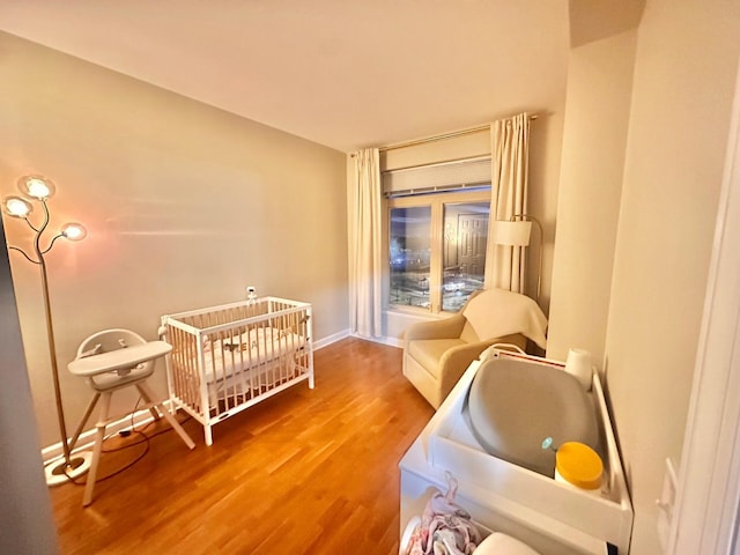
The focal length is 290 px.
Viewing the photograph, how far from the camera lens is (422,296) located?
3676 mm

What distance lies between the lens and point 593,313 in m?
1.41

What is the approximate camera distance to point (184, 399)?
2.14 m

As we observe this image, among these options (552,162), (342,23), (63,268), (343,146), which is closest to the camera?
(342,23)

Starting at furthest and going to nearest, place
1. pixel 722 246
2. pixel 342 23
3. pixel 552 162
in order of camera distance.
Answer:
pixel 552 162 > pixel 342 23 > pixel 722 246

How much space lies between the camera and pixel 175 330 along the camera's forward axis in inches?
82.6

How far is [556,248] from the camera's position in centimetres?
153

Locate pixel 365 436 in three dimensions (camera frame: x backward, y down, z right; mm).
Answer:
(-2004, 1087, -28)

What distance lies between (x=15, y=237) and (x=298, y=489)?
208 centimetres

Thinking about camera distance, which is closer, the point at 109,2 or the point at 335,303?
the point at 109,2

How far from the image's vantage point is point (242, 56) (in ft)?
5.74

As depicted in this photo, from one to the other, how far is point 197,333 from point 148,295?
639mm

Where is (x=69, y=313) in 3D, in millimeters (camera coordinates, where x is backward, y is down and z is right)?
(-1806, 224, -1849)

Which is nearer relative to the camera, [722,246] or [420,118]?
[722,246]

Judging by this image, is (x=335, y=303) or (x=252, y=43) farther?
(x=335, y=303)

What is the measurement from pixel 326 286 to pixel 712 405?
3.44 m

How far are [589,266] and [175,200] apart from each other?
2730 millimetres

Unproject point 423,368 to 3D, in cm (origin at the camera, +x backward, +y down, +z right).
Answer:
(-236, 73, 43)

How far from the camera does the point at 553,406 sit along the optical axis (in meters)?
1.04

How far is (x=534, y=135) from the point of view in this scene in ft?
8.49

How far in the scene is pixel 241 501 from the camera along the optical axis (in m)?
1.52

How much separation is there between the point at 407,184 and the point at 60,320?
315 cm

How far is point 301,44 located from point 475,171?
6.50 ft
